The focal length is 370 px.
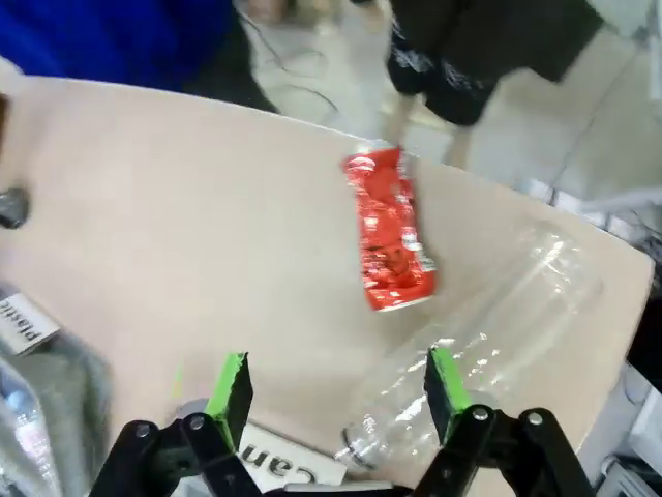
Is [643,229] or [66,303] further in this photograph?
[643,229]

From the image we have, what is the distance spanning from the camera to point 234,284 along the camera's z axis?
0.334m

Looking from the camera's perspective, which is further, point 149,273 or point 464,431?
point 149,273

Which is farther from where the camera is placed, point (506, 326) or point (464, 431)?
point (506, 326)

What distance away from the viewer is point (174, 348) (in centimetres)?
34.5

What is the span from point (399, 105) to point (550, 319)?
3.117 feet

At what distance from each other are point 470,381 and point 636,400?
1.264m

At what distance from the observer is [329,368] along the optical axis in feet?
1.038

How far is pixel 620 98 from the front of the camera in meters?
0.988

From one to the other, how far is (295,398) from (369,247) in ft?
0.501

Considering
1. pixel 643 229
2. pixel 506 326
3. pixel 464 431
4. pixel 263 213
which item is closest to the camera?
pixel 464 431

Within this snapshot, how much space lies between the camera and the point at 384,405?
307 millimetres

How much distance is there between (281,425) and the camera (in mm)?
324

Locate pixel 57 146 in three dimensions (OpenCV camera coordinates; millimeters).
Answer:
(-369, -147, 390)

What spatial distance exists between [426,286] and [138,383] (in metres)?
0.317

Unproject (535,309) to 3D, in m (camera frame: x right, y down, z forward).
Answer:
(0.174, 0.045, 0.284)

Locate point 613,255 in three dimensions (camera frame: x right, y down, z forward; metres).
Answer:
(0.256, -0.001, 0.270)

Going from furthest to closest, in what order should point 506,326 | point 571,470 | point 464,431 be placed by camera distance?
point 506,326 → point 464,431 → point 571,470

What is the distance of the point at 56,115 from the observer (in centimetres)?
39.4

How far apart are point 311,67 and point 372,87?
233 millimetres

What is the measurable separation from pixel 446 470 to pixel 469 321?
23.7 centimetres

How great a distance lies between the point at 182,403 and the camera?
34.4 cm

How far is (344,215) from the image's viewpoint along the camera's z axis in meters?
0.316
